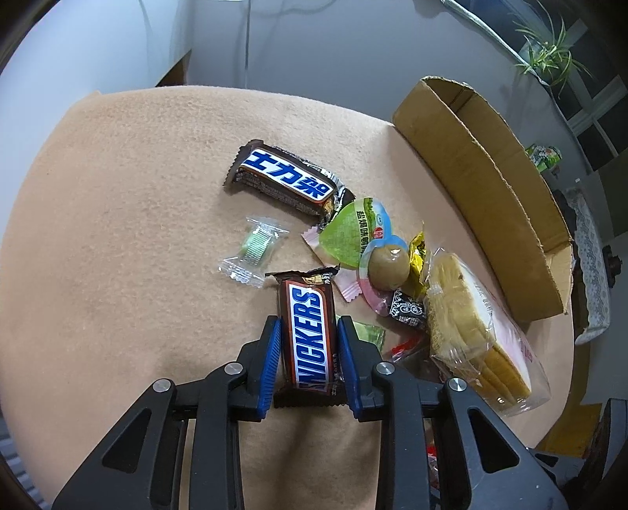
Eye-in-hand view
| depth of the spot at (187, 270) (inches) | 4.7 |
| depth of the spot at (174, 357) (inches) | 4.1 |
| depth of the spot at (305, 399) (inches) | 3.9 |
